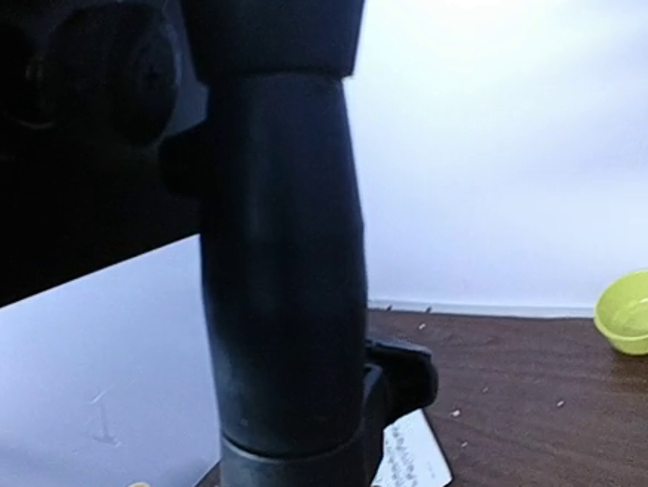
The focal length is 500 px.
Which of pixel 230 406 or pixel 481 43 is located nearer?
pixel 230 406

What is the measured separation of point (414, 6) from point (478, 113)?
14.5 cm

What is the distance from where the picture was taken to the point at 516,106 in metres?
0.523

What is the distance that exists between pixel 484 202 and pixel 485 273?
5.01 inches

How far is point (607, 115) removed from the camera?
0.455m

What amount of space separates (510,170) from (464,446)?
33.5 centimetres

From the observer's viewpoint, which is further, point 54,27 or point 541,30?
point 541,30

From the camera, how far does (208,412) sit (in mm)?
838

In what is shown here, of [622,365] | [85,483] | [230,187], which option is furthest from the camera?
[85,483]

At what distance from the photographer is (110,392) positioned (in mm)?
741

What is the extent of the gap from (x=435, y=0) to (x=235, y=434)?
21.48 inches

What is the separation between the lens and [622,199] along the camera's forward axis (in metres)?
0.500

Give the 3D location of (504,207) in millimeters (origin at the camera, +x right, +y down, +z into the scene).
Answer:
(236, -47, 627)

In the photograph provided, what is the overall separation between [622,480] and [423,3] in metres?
0.539

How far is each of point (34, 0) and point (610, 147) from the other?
54.7cm

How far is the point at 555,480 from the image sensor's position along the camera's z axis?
44.1cm

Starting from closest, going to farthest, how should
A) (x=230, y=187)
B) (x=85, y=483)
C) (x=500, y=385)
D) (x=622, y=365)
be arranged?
(x=230, y=187) → (x=622, y=365) → (x=500, y=385) → (x=85, y=483)

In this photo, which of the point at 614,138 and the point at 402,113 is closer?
the point at 614,138

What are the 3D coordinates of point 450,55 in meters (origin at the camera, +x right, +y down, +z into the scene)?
(0.147, -0.214, 0.540)

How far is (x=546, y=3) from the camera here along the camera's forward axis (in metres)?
0.423

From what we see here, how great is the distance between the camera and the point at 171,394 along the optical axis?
800 millimetres

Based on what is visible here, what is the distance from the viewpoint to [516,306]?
709mm

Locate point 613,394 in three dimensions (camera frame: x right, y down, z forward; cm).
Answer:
(32.2, 16.6, 47.9)
